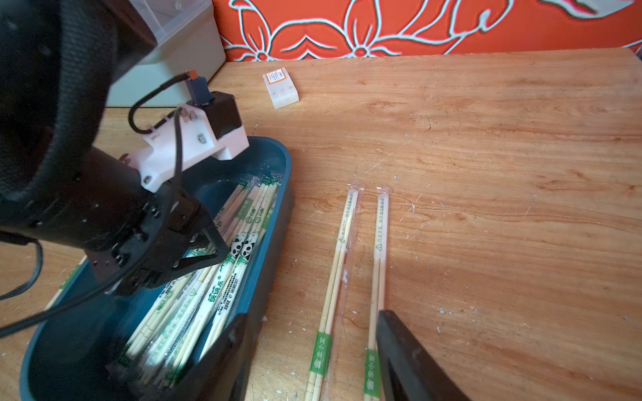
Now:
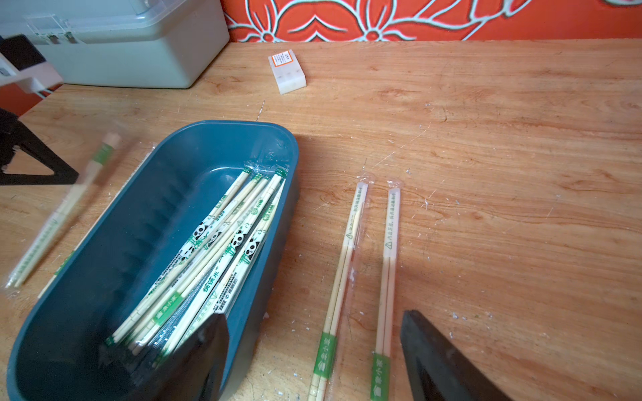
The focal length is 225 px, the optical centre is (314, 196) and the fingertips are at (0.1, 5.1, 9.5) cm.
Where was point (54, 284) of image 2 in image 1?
[61, 297]
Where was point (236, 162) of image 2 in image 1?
[232, 175]
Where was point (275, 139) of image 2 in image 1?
[269, 152]
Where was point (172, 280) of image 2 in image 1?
[178, 292]
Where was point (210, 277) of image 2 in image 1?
[213, 286]
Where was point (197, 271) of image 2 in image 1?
[200, 281]
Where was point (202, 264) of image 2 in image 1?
[205, 274]
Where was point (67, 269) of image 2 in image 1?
[74, 281]
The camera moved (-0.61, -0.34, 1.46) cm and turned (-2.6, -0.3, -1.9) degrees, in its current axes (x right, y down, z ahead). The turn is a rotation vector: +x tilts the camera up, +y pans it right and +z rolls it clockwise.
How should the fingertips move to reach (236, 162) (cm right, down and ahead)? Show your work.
Same point in image 1: (232, 175)
Lens distortion: small
Corrected for the turn = (232, 175) rotated by (2.6, 0.3, 1.9) degrees = (234, 162)
Shift in x = 234 − 236 = -2 px, too small to triangulate
Estimated depth ≈ 29.3 cm
Right of the camera ≈ -10.2 cm
Down from the camera ≈ -4.0 cm
Offset = (right, down, depth) − fingertips = (-10.2, -4.0, 29.3) − (0.1, 5.1, 9.5) = (-10.3, -9.1, 19.8) cm
Would the fingertips close on that exact spot? no
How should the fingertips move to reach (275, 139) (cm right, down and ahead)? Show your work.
Same point in image 1: (269, 152)
Lens distortion: small
Corrected for the turn = (269, 152) rotated by (2.6, 0.3, 1.9) degrees = (271, 140)
Shift in x = 271 − 275 = -4 px, too small to triangulate
Estimated depth ≈ 24.9 cm
Right of the camera ≈ -4.4 cm
Down from the camera ≈ -5.8 cm
Offset = (right, down, depth) − fingertips = (-4.4, -5.8, 24.9) − (0.1, 5.1, 9.5) = (-4.5, -10.9, 15.4) cm
Would the fingertips close on that exact spot? no
